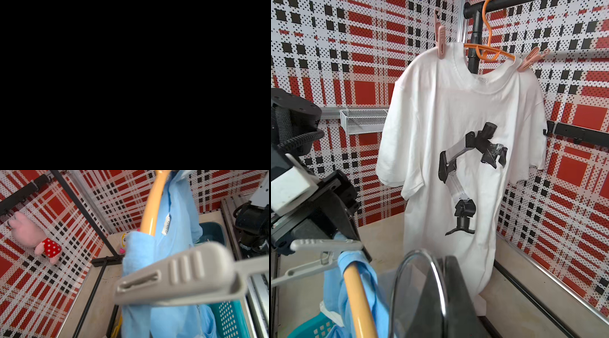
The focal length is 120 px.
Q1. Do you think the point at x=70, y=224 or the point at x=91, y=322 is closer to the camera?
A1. The point at x=91, y=322.

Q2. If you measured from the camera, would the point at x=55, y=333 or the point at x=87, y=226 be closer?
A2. The point at x=55, y=333.

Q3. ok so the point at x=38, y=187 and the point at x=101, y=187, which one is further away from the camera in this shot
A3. The point at x=101, y=187.

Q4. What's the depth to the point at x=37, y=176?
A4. 57.4 centimeters.

